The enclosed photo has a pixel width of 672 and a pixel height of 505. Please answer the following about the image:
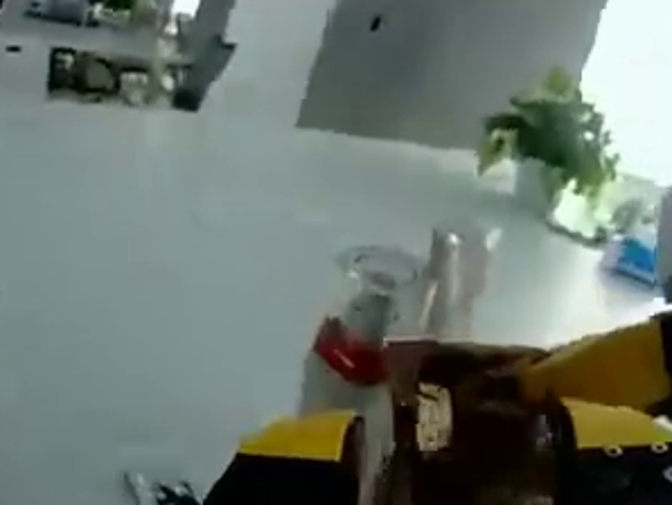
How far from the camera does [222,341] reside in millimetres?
388

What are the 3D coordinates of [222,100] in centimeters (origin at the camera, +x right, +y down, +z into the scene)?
(-73.8, -90.9, 282.0)

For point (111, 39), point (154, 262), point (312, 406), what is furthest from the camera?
point (111, 39)

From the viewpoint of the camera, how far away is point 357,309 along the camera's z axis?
0.659 ft

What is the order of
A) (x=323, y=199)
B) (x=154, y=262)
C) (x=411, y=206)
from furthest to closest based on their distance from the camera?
(x=411, y=206) > (x=323, y=199) > (x=154, y=262)

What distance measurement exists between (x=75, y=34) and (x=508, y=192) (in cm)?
244.4

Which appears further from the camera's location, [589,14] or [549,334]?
[589,14]

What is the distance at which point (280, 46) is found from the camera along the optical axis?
2857 mm

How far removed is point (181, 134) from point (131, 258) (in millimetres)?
547

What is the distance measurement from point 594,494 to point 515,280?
651 millimetres

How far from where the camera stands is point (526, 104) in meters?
1.15

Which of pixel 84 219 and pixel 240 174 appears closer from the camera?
pixel 84 219

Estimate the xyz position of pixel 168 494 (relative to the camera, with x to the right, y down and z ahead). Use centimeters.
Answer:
(-10.2, 13.8, 23.6)

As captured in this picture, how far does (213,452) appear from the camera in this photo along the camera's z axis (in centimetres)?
27.8

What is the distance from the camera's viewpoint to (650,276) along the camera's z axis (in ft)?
2.63

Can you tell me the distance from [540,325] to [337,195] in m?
0.43

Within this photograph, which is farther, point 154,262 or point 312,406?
point 154,262

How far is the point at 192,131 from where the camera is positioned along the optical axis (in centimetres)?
98.2

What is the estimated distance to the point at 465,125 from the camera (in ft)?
9.39

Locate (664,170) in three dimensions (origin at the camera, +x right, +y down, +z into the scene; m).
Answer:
(1.666, -0.391, 2.005)

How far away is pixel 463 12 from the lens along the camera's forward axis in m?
2.78

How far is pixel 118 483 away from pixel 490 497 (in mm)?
210

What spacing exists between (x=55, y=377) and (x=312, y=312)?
0.846ft
